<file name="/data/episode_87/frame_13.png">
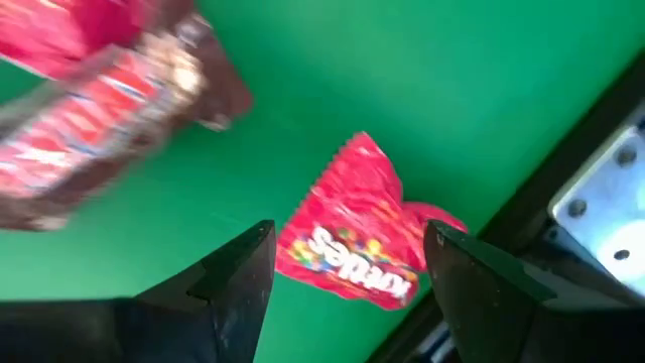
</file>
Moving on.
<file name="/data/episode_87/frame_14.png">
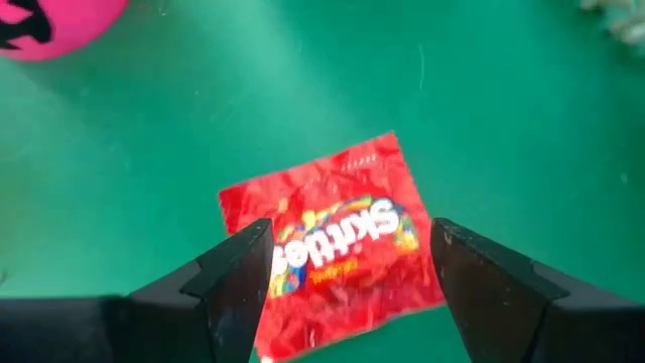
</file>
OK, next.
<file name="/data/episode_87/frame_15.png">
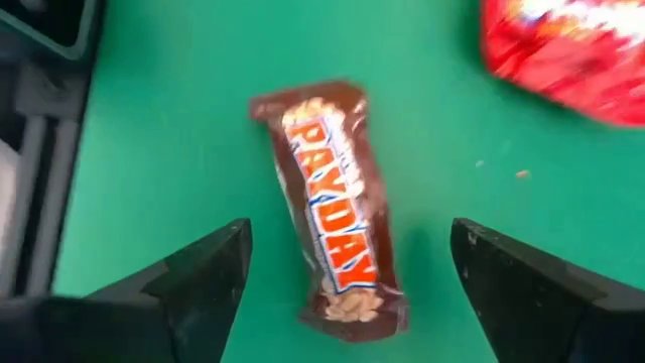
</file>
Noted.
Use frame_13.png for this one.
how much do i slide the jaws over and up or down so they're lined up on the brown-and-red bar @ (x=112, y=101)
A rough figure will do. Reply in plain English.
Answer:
The lateral and vertical move bringing the gripper in line with the brown-and-red bar @ (x=112, y=101) is 3 inches left and 2 inches up.
